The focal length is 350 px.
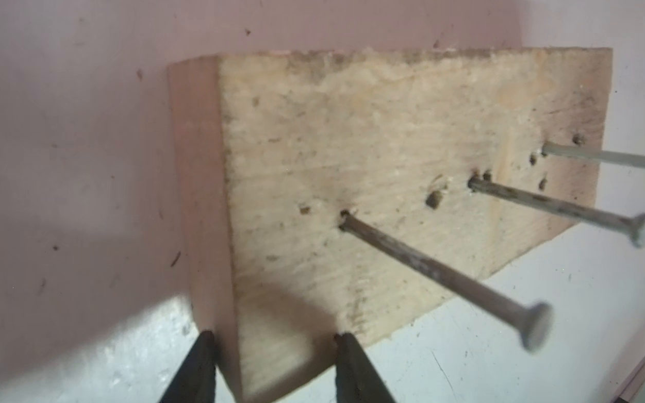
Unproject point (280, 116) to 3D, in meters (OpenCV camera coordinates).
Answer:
(-0.010, -0.018, 0.077)

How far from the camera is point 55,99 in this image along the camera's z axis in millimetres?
75

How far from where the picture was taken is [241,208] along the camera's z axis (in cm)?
7.7

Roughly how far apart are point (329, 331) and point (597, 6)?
0.924 feet

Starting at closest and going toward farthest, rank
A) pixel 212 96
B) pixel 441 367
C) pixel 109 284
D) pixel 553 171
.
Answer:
pixel 212 96 → pixel 109 284 → pixel 553 171 → pixel 441 367

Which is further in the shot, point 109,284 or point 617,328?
point 617,328

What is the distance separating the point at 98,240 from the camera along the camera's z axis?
9.1 cm

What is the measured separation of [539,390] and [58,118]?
0.379m

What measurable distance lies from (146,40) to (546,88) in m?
0.146

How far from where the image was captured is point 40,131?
0.247 feet

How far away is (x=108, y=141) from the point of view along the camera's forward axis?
0.085m

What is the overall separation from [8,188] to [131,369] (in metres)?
0.062

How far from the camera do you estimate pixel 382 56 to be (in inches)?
3.55

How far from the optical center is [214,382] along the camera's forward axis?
0.091m

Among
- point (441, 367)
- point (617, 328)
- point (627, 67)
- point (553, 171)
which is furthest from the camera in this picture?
point (617, 328)

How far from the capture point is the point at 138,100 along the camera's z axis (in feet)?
0.286

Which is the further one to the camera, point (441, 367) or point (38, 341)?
point (441, 367)

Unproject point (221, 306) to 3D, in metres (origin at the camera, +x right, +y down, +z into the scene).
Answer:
(-0.026, 0.025, 0.090)

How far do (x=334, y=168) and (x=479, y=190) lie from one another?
0.203ft

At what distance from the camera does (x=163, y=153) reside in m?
0.096

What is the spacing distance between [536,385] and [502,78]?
28.3 cm

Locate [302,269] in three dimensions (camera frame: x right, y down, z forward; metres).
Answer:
(-0.006, 0.016, 0.091)

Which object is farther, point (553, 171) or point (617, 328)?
point (617, 328)
